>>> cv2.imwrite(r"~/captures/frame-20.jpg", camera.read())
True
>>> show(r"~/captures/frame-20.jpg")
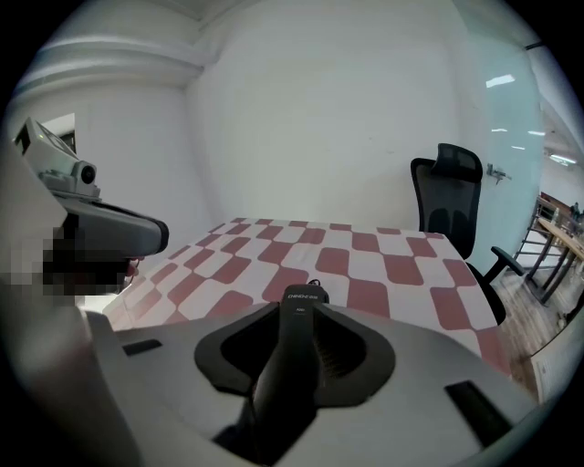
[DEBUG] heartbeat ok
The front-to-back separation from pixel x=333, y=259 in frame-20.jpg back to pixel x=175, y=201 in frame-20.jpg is 722 mm.
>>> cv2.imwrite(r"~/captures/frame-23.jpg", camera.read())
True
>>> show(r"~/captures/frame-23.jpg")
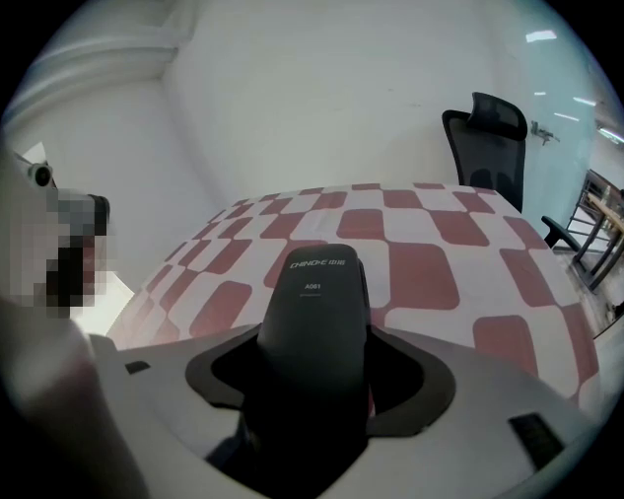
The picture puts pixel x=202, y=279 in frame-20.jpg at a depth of 265 mm.
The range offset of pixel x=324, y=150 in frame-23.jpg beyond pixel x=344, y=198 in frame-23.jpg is 466 mm.
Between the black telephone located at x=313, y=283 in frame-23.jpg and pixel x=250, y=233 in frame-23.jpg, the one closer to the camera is the black telephone located at x=313, y=283 in frame-23.jpg.
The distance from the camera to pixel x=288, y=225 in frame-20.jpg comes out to 451 mm.
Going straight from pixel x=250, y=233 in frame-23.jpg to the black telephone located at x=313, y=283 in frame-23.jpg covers 224 mm.
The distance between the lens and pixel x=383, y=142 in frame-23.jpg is 636 mm.
